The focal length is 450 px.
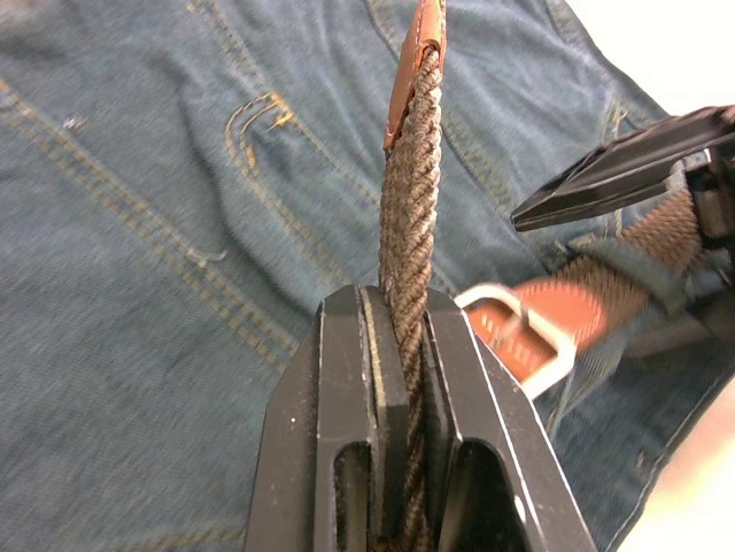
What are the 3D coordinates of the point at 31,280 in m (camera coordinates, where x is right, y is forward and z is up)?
(-0.108, 0.143, -0.002)

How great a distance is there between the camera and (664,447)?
17.5cm

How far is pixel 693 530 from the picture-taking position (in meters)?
0.17

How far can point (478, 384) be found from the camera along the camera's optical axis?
0.205 feet

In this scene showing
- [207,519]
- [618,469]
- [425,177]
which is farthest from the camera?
[618,469]

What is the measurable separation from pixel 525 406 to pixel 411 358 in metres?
0.02

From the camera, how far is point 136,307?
0.486ft

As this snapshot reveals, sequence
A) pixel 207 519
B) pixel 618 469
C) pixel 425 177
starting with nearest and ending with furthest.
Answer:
pixel 425 177 < pixel 207 519 < pixel 618 469

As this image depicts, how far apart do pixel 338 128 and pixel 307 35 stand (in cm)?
6.1

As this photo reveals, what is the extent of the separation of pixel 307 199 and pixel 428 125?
0.11 m

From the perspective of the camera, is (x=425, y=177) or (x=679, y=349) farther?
(x=679, y=349)

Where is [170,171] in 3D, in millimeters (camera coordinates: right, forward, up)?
(-75, 173, 40)

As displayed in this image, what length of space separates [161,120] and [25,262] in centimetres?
7.5

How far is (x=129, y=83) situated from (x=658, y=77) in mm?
338

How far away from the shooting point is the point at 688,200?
0.19 metres

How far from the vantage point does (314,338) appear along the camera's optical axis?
7.0cm

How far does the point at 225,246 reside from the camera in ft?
0.54

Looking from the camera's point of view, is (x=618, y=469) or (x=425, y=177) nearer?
(x=425, y=177)

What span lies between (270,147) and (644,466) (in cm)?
19.9

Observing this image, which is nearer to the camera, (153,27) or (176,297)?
(176,297)

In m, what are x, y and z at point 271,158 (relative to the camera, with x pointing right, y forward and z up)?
(-0.038, 0.186, 0.048)

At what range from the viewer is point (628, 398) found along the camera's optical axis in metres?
0.18

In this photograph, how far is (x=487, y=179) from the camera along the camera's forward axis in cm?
21.6
